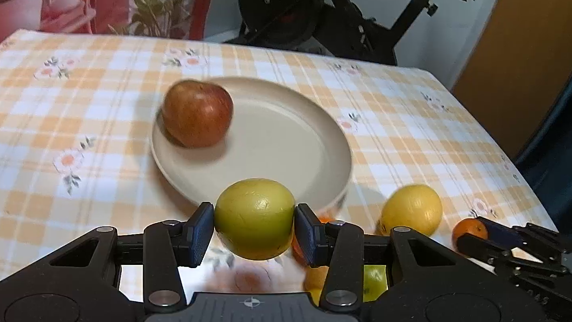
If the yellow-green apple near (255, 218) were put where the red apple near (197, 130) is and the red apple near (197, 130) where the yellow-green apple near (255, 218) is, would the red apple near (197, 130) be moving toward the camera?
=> Yes
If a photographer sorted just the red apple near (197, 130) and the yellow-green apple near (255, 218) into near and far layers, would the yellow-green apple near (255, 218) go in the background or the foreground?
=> The foreground
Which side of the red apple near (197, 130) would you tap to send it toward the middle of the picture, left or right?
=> Left
